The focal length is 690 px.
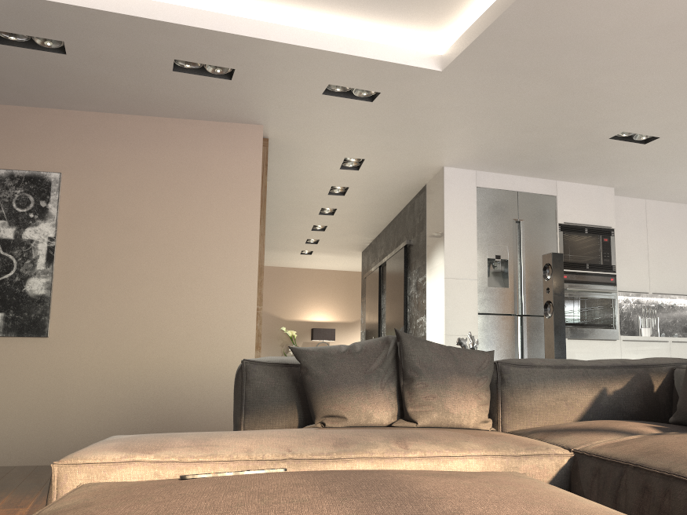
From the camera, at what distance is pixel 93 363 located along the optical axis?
16.3ft

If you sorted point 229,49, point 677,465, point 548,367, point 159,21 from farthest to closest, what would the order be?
point 229,49 > point 159,21 > point 548,367 > point 677,465

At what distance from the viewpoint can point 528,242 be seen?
6419 mm

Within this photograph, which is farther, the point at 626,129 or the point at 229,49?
the point at 626,129

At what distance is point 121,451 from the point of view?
2.07m

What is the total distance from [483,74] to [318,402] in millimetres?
2619

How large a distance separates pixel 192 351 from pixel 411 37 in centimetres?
264

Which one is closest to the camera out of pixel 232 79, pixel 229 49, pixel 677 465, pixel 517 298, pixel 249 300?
pixel 677 465

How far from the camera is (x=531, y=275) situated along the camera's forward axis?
6375mm

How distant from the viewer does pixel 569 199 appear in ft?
21.8

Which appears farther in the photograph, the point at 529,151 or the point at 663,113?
the point at 529,151

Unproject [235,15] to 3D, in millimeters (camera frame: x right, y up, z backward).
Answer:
(-616, 1405, -4102)

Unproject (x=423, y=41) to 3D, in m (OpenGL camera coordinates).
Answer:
(0.51, 1.36, -4.33)

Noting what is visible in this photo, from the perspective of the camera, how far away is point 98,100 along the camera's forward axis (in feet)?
16.5

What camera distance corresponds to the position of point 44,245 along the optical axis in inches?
198

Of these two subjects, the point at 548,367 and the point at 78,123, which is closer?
the point at 548,367

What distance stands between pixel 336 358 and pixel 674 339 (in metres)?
5.33

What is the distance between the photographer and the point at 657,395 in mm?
2918

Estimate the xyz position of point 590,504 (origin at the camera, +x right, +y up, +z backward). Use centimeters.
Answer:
(43, -43, -117)

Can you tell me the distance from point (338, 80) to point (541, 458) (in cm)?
305

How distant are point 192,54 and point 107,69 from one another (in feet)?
2.09

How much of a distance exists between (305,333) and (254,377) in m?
9.76

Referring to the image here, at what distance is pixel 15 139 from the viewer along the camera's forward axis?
514cm
